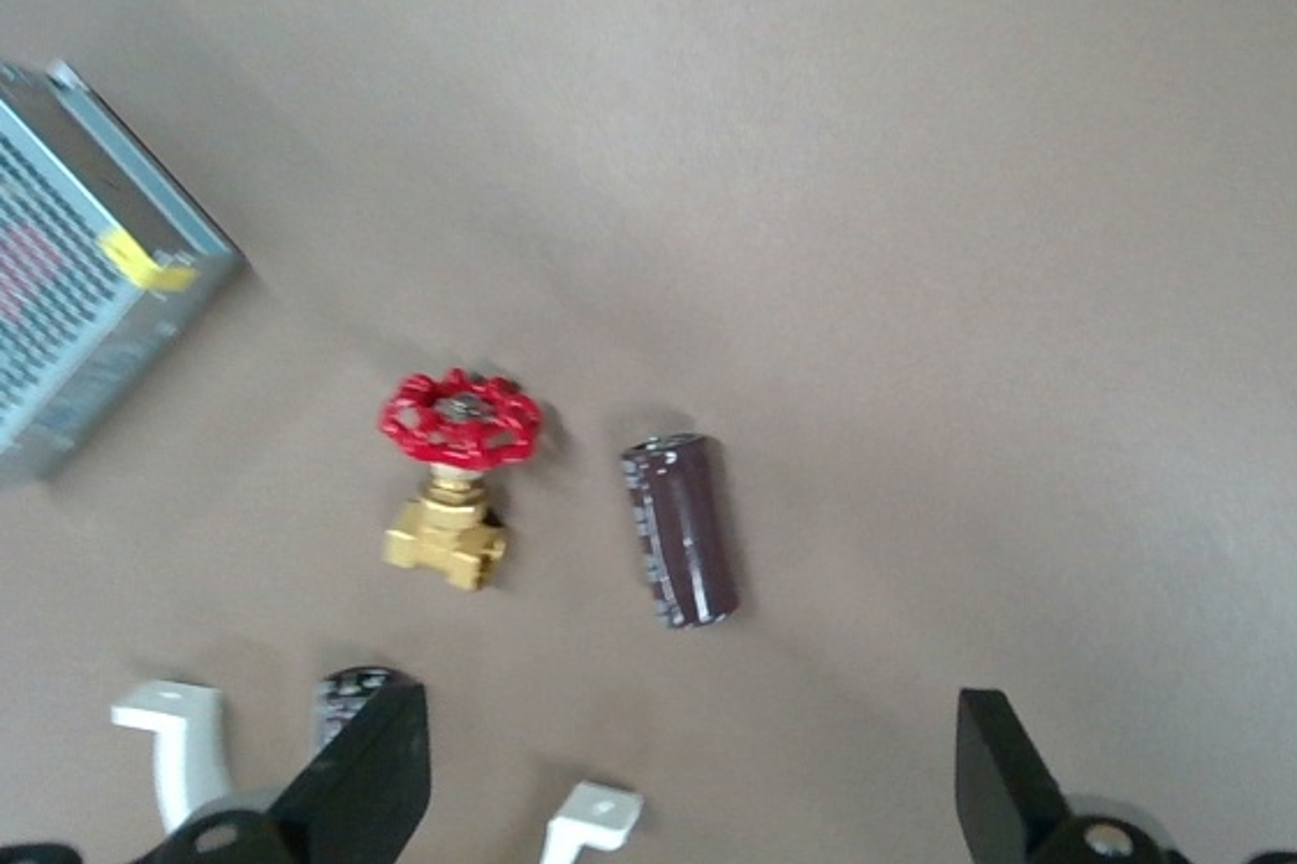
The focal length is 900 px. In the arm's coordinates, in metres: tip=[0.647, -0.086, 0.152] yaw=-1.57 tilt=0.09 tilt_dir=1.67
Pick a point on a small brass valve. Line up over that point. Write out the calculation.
Small brass valve: pixel (457, 482)
Going straight down, the gripper lands at: (761, 528)
Offset right in the picture ~ -0.102 m
Offset up in the picture ~ 0.020 m
Picture right, in the arm's axes = (cos(yaw), sin(yaw)) = (cos(-1.57), sin(-1.57)) = (0.001, -1.000)
Picture up, in the arm's axes = (-sin(yaw), cos(yaw)) = (1.000, 0.001)
Move = offset right * picture right + offset up * picture up = -0.102 * (0.001, -1.000) + 0.020 * (1.000, 0.001) = (0.020, 0.102) m
Target = tip + move = (0.647, -0.086) + (0.020, 0.102) = (0.667, 0.016) m
Distance to move = sqrt(0.020**2 + 0.102**2) = 0.104 m
Lined up already (within 0.02 m)? 0.104 >= 0.02, so no
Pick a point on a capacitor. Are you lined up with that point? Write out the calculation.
Capacitor: pixel (682, 531)
Going straight down, the gripper lands at: (761, 528)
Offset right in the picture ~ -0.024 m
Offset up in the picture ~ 0.004 m
Picture right, in the arm's axes = (cos(yaw), sin(yaw)) = (cos(-1.57), sin(-1.57)) = (0.001, -1.000)
Picture up, in the arm's axes = (-sin(yaw), cos(yaw)) = (1.000, 0.001)
Move = offset right * picture right + offset up * picture up = -0.024 * (0.001, -1.000) + 0.004 * (1.000, 0.001) = (0.004, 0.024) m
Target = tip + move = (0.647, -0.086) + (0.004, 0.024) = (0.651, -0.062) m
Distance to move = sqrt(0.004**2 + 0.024**2) = 0.024 m
Lined up (within 0.02 m)? 0.024 >= 0.02, so no
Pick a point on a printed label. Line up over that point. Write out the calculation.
Printed label: pixel (24, 272)
Going straight down, the gripper lands at: (761, 528)
Offset right in the picture ~ -0.248 m
Offset up in the picture ~ 0.094 m
Picture right, in the arm's axes = (cos(yaw), sin(yaw)) = (cos(-1.57), sin(-1.57)) = (0.001, -1.000)
Picture up, in the arm's axes = (-sin(yaw), cos(yaw)) = (1.000, 0.001)
Move = offset right * picture right + offset up * picture up = -0.248 * (0.001, -1.000) + 0.094 * (1.000, 0.001) = (0.094, 0.248) m
Target = tip + move = (0.647, -0.086) + (0.094, 0.248) = (0.741, 0.162) m
Distance to move = sqrt(0.094**2 + 0.248**2) = 0.265 m
Lined up already (within 0.02 m)? 0.265 >= 0.02, so no
